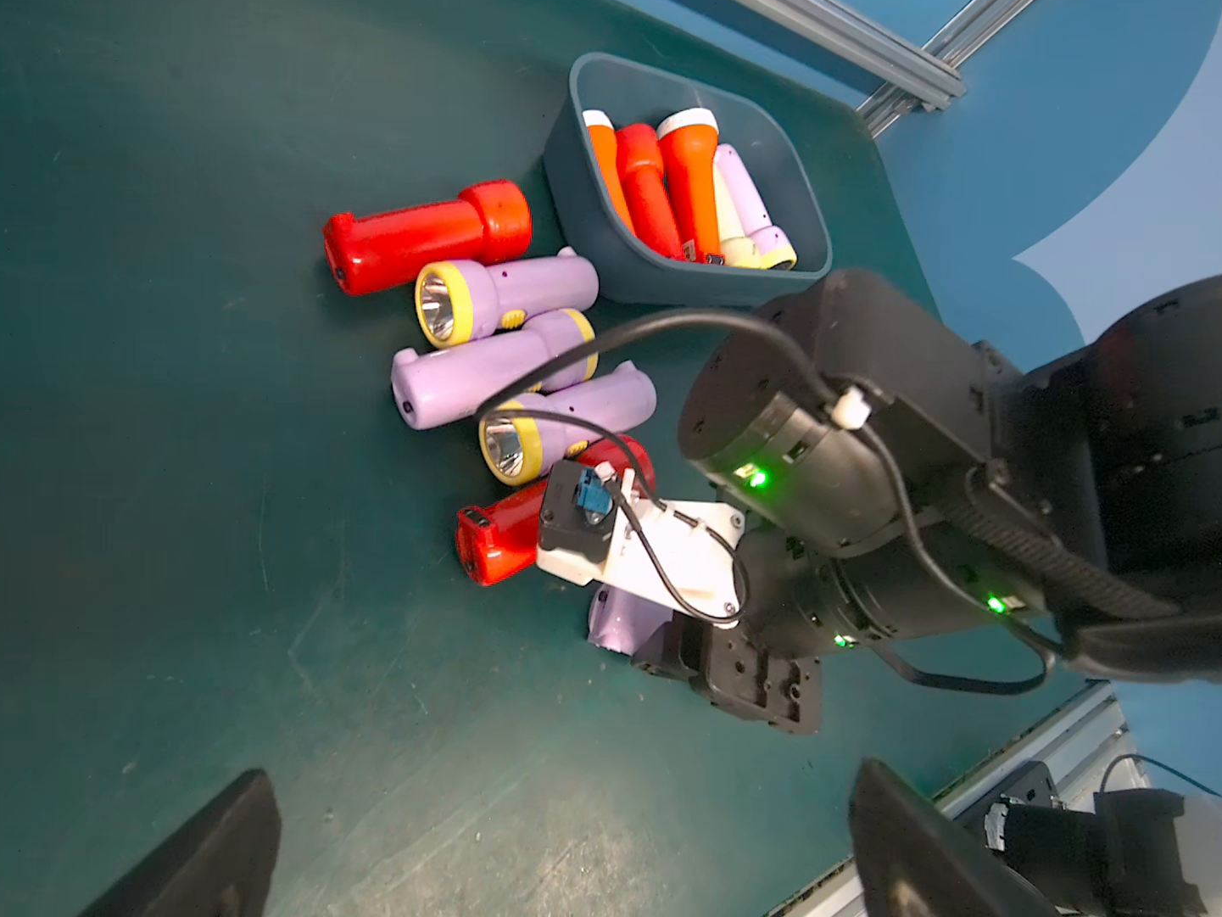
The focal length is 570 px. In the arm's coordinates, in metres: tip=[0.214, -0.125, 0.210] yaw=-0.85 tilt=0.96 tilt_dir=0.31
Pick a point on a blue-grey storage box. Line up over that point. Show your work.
Blue-grey storage box: pixel (579, 190)
Spot straight below the gripper: (346, 706)
Offset right in the image ~ 0.106 m
Offset up in the image ~ 0.300 m
Image right, in the arm's axes = (cos(yaw), sin(yaw)) = (cos(-0.85), sin(-0.85)) = (0.660, -0.751)
Image up, in the arm's axes = (-sin(yaw), cos(yaw)) = (0.751, 0.660)
Move = offset right * image right + offset up * image up = 0.106 * (0.660, -0.751) + 0.300 * (0.751, 0.660) = (0.295, 0.118) m
Goal = tip + move = (0.214, -0.125) + (0.295, 0.118) = (0.509, -0.007) m
Length of the move = sqrt(0.295**2 + 0.118**2) = 0.318 m
Lined up before the move (within 0.02 m)? 0.318 >= 0.02, so no
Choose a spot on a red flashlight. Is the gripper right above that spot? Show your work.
Red flashlight: pixel (424, 239)
Spot straight below the gripper: (346, 706)
Offset right in the image ~ 0.007 m
Offset up in the image ~ 0.227 m
Image right, in the arm's axes = (cos(yaw), sin(yaw)) = (cos(-0.85), sin(-0.85)) = (0.660, -0.751)
Image up, in the arm's axes = (-sin(yaw), cos(yaw)) = (0.751, 0.660)
Move = offset right * image right + offset up * image up = 0.007 * (0.660, -0.751) + 0.227 * (0.751, 0.660) = (0.175, 0.145) m
Goal = tip + move = (0.214, -0.125) + (0.175, 0.145) = (0.389, 0.020) m
Length of the move = sqrt(0.175**2 + 0.145**2) = 0.227 m
Lined up (within 0.02 m)? 0.227 >= 0.02, so no
